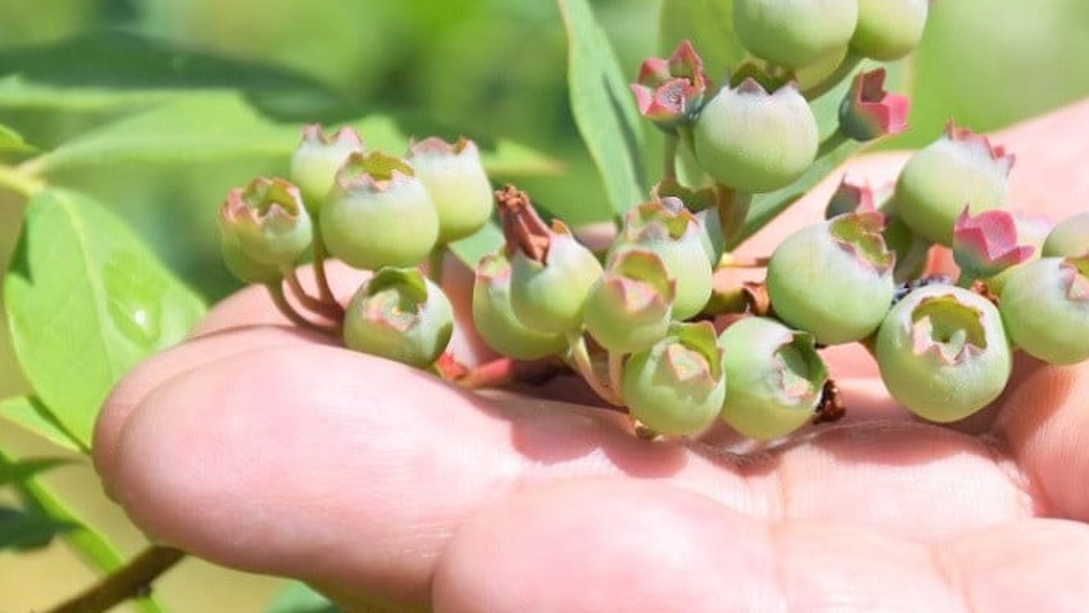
In this image, the depth of the green blueberry @ (942, 352) is roughly 9.8 inches.
From the look of it, the berry cluster @ (682, 253) is 9.5 inches from the camera.
From the viewpoint of this photo, the unripe blueberry @ (795, 0) is 9.8 inches away.
Taking depth into account, the unripe blueberry @ (795, 0) and the green blueberry @ (942, 352) are 1.2 inches apart.
From the look of it, the surface at (381, 250) is 9.6 inches from the camera.
From the viewpoint of this photo, the surface at (901, 509) is 10.3 inches away.
